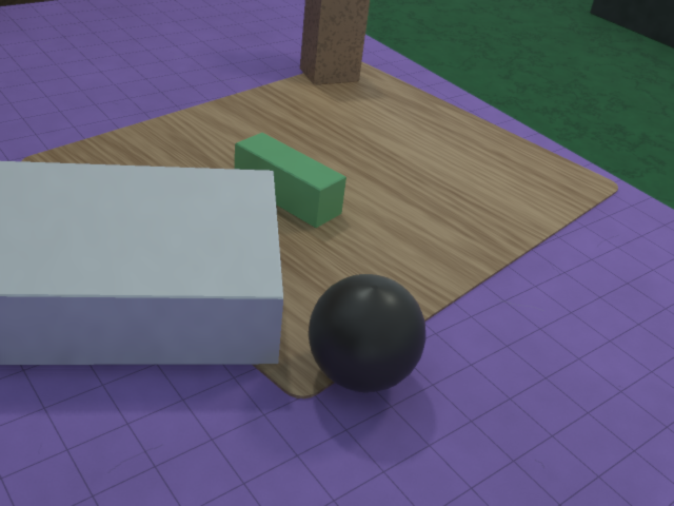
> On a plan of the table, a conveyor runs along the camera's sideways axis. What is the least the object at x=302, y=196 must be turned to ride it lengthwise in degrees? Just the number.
41
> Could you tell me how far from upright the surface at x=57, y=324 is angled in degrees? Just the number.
0
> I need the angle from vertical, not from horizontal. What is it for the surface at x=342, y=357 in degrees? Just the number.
12
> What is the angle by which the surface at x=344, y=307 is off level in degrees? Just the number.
36
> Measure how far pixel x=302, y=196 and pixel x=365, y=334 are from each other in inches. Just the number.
6.3
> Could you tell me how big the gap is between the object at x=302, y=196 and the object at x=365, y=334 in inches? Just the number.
3.9
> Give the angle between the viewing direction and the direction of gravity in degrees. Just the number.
54
